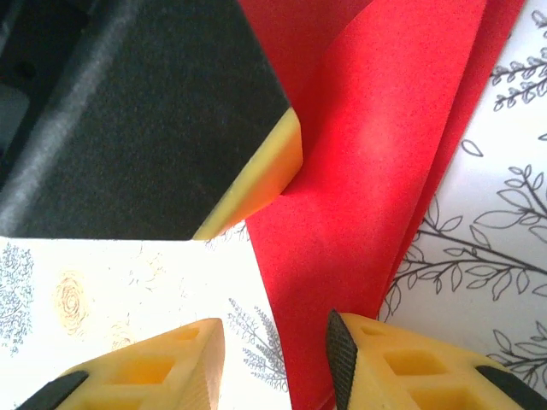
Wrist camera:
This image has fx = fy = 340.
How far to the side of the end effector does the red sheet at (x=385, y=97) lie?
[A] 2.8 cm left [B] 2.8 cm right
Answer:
B
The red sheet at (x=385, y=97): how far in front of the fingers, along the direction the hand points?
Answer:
2.4 cm
